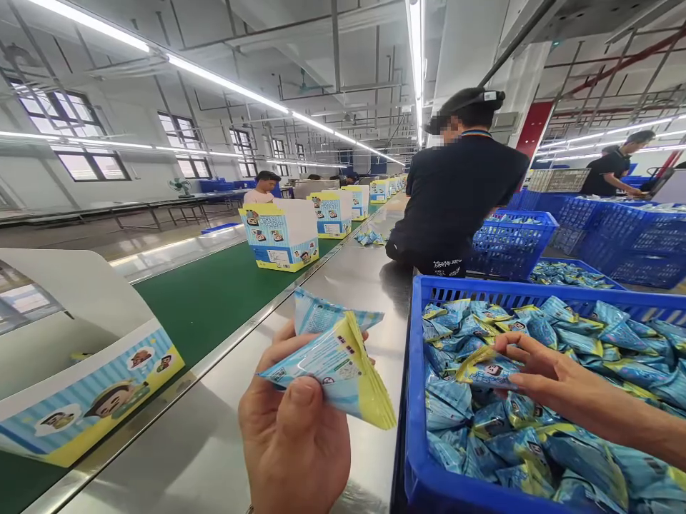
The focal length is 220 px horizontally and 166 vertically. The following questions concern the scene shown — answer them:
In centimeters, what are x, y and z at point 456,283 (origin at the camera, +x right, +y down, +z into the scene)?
(28.7, 8.7, 55.8)

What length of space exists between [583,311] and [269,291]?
1003 mm

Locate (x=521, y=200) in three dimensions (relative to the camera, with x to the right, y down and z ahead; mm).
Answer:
(2651, -1108, 3257)

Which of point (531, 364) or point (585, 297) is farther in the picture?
point (585, 297)

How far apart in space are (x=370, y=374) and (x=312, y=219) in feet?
2.873

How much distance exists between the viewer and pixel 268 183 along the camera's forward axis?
2.190 m

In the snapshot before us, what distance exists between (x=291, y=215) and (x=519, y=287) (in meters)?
0.756

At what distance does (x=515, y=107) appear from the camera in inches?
64.93

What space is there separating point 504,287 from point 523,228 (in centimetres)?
77.0

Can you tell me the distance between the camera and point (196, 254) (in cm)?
124.6

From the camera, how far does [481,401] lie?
1.291ft

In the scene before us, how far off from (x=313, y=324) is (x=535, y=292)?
0.593 metres

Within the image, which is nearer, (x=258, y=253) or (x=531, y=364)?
(x=531, y=364)

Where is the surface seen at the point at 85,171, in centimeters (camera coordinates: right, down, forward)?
(-506.7, -224.4, 447.4)

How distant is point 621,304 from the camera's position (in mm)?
483

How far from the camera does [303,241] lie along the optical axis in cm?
92.8

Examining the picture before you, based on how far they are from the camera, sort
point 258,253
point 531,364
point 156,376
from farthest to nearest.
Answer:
1. point 258,253
2. point 156,376
3. point 531,364

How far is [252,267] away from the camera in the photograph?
112.3cm

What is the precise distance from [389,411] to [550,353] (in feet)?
0.844

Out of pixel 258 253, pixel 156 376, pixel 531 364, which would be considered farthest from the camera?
pixel 258 253

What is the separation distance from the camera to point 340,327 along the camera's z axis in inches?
5.44

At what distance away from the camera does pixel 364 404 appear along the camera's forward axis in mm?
111
